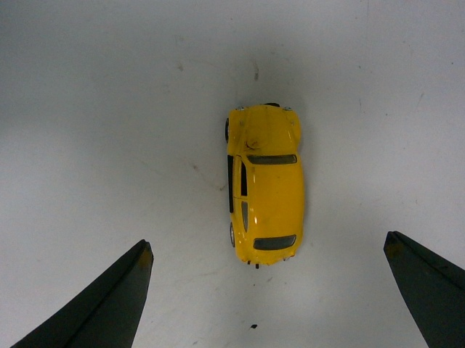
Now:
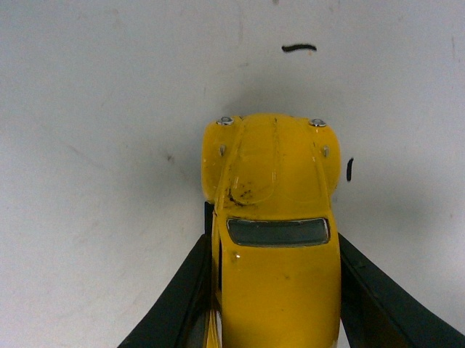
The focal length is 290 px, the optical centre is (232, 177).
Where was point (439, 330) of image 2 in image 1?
on the gripper
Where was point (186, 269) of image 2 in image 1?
on the gripper
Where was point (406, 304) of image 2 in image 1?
on the gripper
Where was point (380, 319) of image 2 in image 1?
on the gripper
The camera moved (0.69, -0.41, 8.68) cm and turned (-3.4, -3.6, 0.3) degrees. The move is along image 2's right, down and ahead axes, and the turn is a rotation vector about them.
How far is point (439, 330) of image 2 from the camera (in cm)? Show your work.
Match in image 1: it moves with the camera, so can't triangulate
Depth ≈ 6.0 cm
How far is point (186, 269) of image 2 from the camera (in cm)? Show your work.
Match in image 1: it moves with the camera, so can't triangulate
Depth ≈ 7.6 cm
